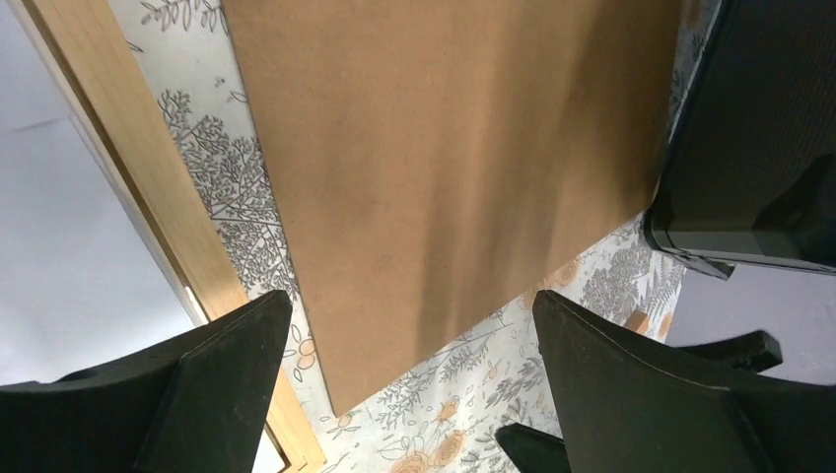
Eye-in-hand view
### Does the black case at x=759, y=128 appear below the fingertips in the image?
No.

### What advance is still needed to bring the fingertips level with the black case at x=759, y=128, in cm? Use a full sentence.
The remaining forward travel before the fingers are even with the black case at x=759, y=128 is 16.7 centimeters.

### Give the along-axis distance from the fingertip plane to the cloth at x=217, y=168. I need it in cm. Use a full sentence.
The forward offset of the cloth at x=217, y=168 from the gripper's fingertips along the gripper's pointing direction is 4.0 centimeters.

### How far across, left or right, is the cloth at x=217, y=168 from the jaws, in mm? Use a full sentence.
The lateral shift required before the jaws line up with the cloth at x=217, y=168 is 74 millimeters to the left.

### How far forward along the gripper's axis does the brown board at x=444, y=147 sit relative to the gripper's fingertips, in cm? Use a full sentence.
Along the gripper's pointing direction, the brown board at x=444, y=147 lies ahead of the fingertips by 10.2 centimeters.

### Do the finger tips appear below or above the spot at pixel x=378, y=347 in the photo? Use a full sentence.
In the photo, the finger tips are above the spot at pixel x=378, y=347.

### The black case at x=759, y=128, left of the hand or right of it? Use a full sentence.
The lateral correction needed for the black case at x=759, y=128 is to the right.

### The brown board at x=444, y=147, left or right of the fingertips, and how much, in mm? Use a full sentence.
The sideways correction needed to align the end effector with the brown board at x=444, y=147 is 15 millimeters to the right.

